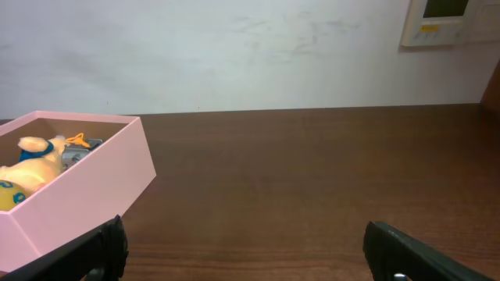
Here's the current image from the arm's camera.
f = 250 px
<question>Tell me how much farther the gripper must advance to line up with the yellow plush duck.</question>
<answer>roughly 21.1 cm</answer>
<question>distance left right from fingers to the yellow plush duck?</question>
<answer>left by 27.9 cm</answer>
